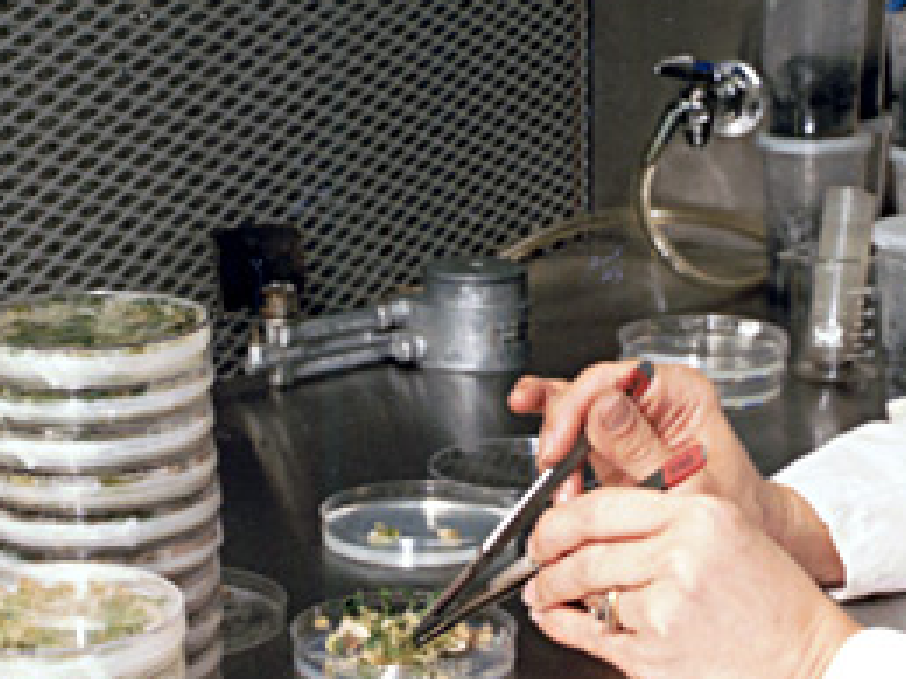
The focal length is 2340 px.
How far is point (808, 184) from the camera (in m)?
2.082
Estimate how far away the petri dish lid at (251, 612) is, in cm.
138.8
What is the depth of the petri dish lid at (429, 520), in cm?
152.8
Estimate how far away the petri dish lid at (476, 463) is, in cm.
165.1
